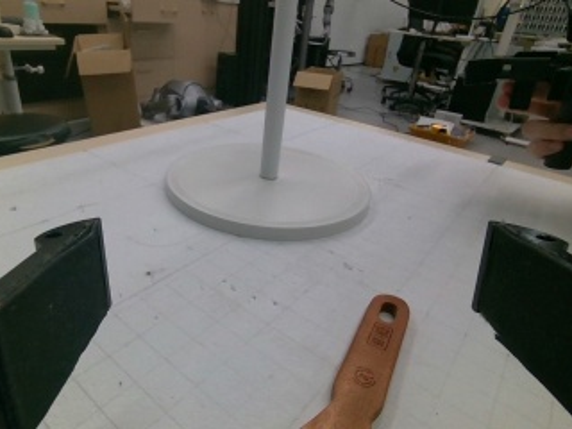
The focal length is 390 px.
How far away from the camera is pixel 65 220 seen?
30.7 centimetres

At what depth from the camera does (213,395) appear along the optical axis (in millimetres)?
188

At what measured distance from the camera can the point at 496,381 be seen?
0.730 feet

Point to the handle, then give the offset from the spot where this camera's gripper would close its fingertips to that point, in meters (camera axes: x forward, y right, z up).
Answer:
(372, 354), offset (0.101, 0.047, -0.069)

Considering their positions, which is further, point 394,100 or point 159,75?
point 394,100

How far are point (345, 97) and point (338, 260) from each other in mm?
4148

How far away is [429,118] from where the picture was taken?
3210 mm

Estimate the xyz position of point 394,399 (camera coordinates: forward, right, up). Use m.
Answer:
(0.202, 0.055, -0.094)

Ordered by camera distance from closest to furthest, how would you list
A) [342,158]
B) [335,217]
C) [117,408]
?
[117,408] < [335,217] < [342,158]

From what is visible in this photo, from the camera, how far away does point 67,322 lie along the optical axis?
6.5cm

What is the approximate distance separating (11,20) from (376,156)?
5.725ft

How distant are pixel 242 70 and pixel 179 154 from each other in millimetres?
2271

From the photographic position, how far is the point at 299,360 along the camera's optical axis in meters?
0.21

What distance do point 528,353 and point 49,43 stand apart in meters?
1.68

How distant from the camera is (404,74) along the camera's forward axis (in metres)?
4.72

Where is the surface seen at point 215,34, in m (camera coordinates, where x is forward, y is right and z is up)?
(3.234, -0.601, 1.521)

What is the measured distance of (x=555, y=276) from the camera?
75 mm

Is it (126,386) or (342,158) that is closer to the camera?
(126,386)
